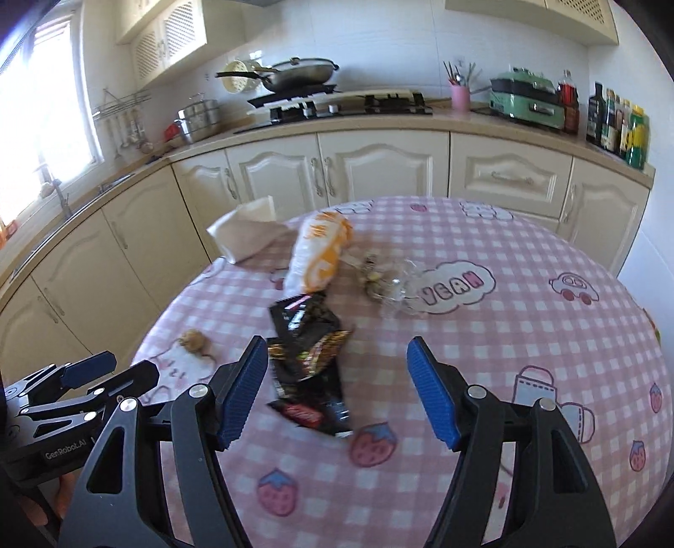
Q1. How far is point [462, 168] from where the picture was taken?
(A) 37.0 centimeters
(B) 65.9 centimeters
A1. B

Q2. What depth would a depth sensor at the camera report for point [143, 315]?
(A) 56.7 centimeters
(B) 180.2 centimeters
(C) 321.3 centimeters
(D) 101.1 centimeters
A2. D

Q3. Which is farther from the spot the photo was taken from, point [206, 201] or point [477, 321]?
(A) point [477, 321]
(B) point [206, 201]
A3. B

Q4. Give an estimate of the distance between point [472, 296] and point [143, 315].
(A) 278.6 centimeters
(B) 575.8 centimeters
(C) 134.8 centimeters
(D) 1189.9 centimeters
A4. C

